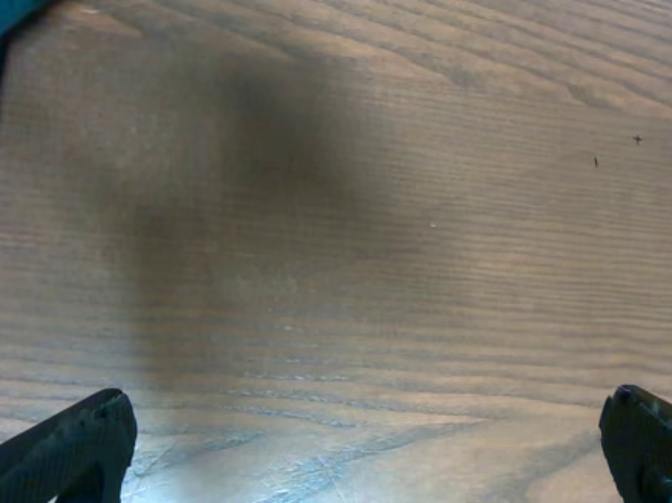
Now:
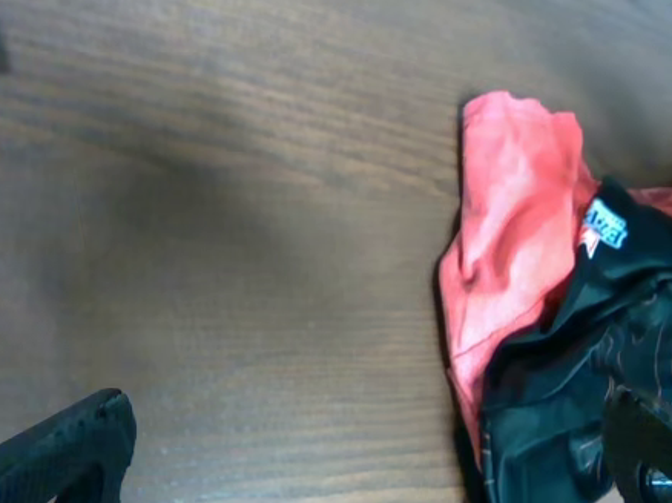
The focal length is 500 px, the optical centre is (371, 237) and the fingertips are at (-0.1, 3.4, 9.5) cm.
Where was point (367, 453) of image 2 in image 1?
[482, 358]
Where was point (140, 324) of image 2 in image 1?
[266, 209]
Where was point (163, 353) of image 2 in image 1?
[287, 237]
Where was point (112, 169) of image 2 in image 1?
[243, 55]
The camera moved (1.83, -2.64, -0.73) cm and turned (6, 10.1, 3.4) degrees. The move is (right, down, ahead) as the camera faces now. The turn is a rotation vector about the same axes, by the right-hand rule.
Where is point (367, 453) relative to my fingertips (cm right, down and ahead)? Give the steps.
Match in image 1: (482, 358)
Lens distortion: small
With the camera's turn undone = (482, 358) rotated by (-6, -10.1, -3.4) degrees = (403, 407)
Disparity in y = 407 - 453 = -46 px
Pixels from centre = 407 - 237 = 170 px
Depth = (focal length * move down - pixels from centre * move ahead) / disparity = (500 * (-2.64) - 170 * (-0.73)) / (-46) = (-1320 - (-124.1)) / (-46) = -1195.9 / (-46) = 26.0 cm
Right of the camera = (x - centre x) * depth / focal length = (367 - 371) * 26.0 / 500 = -0.2 cm
Down from the camera = (y - centre y) * depth / focal length = (453 - 237) * 26.0 / 500 = 11.2 cm
From the fingertips = (right, down, depth) - fingertips = (-0.2, 11.2, 26.0) - (-0.1, 3.4, 9.5) = (-0.1, 7.8, 16.5) cm
Between the fingers? no
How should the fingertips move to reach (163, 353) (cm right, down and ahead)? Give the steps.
Match in image 1: (287, 237)
Lens distortion: small
With the camera's turn undone = (287, 237) rotated by (-6, -10.1, -3.4) degrees = (193, 299)
Disparity in y = 299 - 353 = -54 px
Pixels from centre = 299 - 237 = 62 px
Depth = (focal length * move down - pixels from centre * move ahead) / disparity = (500 * (-2.64) - 62 * (-0.73)) / (-54) = (-1320 - (-45.26)) / (-54) = -1274.74 / (-54) = 23.6 cm
Right of the camera = (x - centre x) * depth / focal length = (163 - 371) * 23.6 / 500 = -9.8 cm
Down from the camera = (y - centre y) * depth / focal length = (353 - 237) * 23.6 / 500 = 5.5 cm
From the fingertips = (right, down, depth) - fingertips = (-9.8, 5.5, 23.6) - (-0.1, 3.4, 9.5) = (-9.7, 2.1, 14.1) cm
Between the fingers? no
